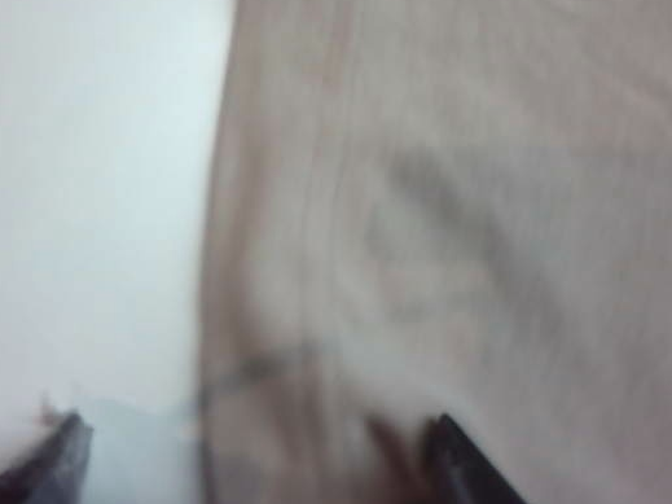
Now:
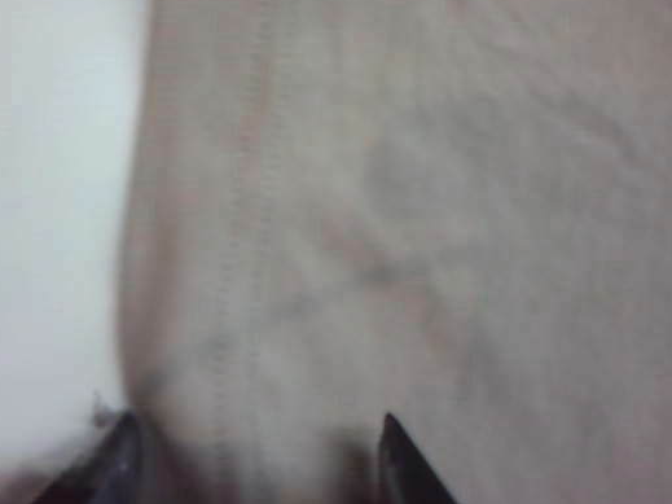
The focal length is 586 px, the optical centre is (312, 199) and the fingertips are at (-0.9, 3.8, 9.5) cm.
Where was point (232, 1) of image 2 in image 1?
out of view
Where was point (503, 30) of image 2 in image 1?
out of view
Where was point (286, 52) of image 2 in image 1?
out of view
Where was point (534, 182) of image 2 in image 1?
[589, 135]
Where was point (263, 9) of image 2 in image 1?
out of view
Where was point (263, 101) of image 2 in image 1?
[344, 40]
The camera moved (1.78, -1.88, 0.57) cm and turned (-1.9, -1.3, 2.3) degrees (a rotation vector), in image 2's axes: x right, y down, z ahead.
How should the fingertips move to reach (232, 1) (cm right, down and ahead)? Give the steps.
Match in image 1: out of view, so can't triangulate
Estimated depth ~ 12.0 cm
Right of the camera = (x - centre x) * depth / focal length = (232 - 312) * 12.0 / 586 = -1.6 cm
Down from the camera = (y - centre y) * depth / focal length = (1 - 199) * 12.0 / 586 = -4.1 cm
Offset = (right, down, depth) - fingertips = (-1.6, -4.1, 12.0) - (-0.9, 3.8, 9.5) = (-0.7, -7.9, 2.5) cm
Between the fingers? no
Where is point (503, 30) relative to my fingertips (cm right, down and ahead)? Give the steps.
Match in image 1: out of view, so can't triangulate
Estimated depth ~ 13.1 cm
Right of the camera = (x - centre x) * depth / focal length = (503 - 312) * 13.1 / 586 = 4.3 cm
Down from the camera = (y - centre y) * depth / focal length = (30 - 199) * 13.1 / 586 = -3.8 cm
Offset = (right, down, depth) - fingertips = (4.3, -3.8, 13.1) - (-0.9, 3.8, 9.5) = (5.2, -7.6, 3.6) cm
Between the fingers? no
